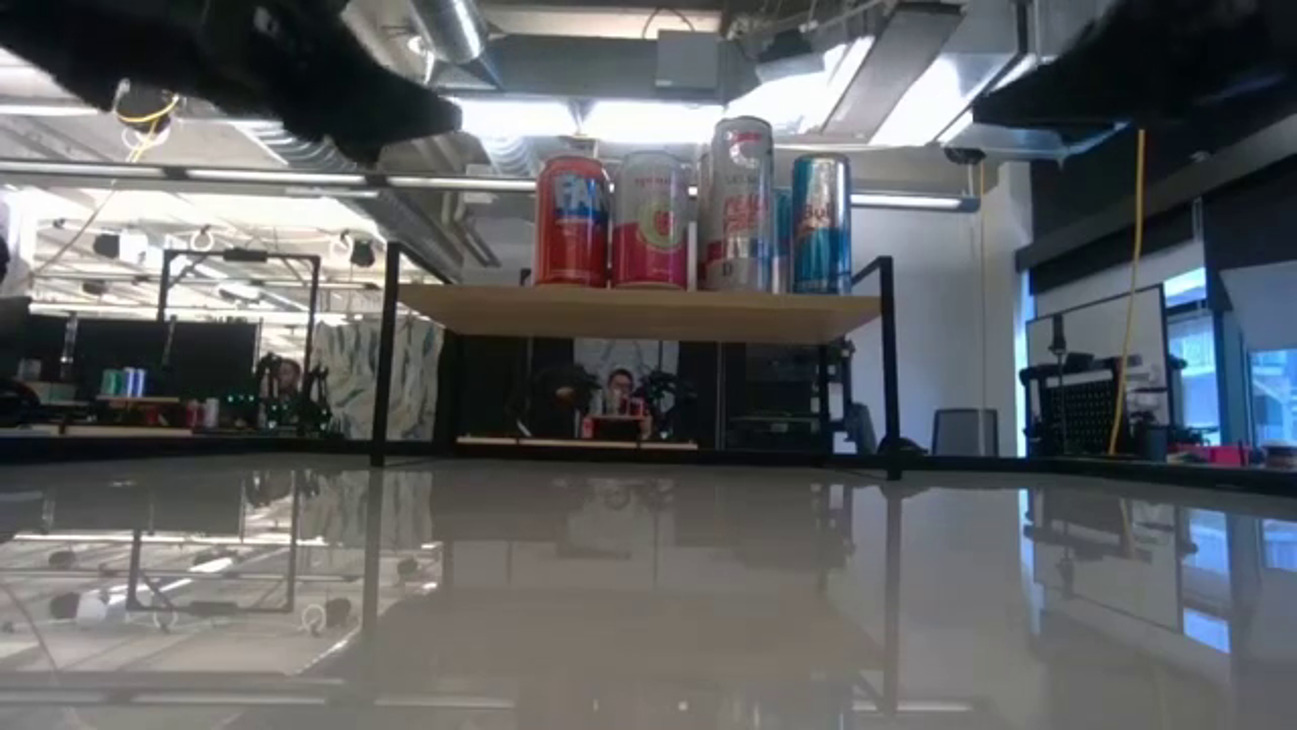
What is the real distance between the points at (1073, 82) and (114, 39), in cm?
50.2
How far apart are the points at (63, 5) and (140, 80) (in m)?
0.06
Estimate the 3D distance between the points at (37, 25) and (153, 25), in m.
0.07
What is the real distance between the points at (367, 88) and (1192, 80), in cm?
41.7
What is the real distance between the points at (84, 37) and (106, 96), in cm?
3.7
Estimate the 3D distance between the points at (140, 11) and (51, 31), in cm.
6.6
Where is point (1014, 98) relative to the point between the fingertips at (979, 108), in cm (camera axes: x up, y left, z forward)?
0.0, -1.1, -1.4
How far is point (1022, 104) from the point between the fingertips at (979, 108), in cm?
2.1
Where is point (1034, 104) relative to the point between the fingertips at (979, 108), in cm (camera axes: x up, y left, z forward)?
-0.4, -2.0, -1.7
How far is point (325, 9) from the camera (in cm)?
39.6
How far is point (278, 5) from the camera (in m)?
0.35
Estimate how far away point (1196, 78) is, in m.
0.30
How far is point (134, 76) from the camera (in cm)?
37.1
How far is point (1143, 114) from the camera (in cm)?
31.9
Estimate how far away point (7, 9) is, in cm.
35.7
